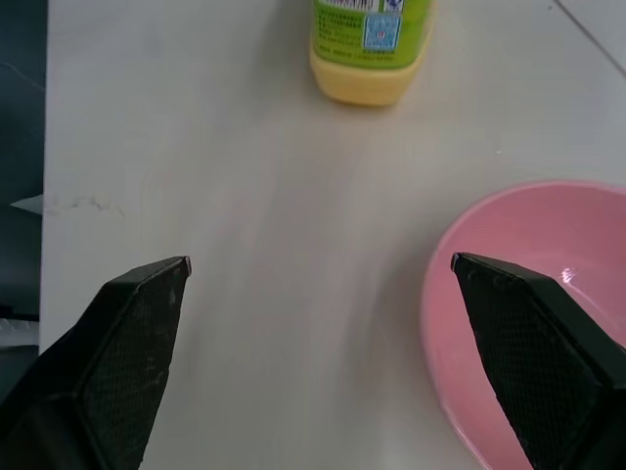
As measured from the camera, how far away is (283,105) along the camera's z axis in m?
0.240

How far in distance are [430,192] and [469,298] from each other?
127 millimetres

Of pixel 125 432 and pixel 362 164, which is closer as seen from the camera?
pixel 125 432

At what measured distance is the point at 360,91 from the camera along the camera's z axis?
21.7 cm

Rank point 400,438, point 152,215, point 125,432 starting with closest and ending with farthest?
point 125,432 → point 400,438 → point 152,215

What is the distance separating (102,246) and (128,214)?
0.070 ft

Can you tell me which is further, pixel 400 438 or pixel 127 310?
pixel 400 438

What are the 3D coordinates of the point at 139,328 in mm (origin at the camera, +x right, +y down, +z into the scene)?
(-32, 18, 72)

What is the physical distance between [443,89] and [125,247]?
0.698 ft

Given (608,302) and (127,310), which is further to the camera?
(608,302)

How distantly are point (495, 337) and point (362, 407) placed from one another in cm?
10.7

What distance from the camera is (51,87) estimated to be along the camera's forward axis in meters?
0.252

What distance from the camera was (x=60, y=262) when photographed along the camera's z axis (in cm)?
20.1

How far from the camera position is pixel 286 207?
0.697 ft

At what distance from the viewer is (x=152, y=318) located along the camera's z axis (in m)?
0.078

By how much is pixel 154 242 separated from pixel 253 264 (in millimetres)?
55

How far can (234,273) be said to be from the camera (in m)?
0.198

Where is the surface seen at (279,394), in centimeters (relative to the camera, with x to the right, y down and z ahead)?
(-1.3, 7.3, 17.6)

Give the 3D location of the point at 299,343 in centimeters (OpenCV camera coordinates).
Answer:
(-0.4, 5.2, 18.4)

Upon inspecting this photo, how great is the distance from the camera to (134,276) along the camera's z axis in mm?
81

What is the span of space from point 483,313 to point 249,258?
0.133m

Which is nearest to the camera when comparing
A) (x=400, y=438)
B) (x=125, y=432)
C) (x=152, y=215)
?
(x=125, y=432)

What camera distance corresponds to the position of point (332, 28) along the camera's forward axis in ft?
0.614
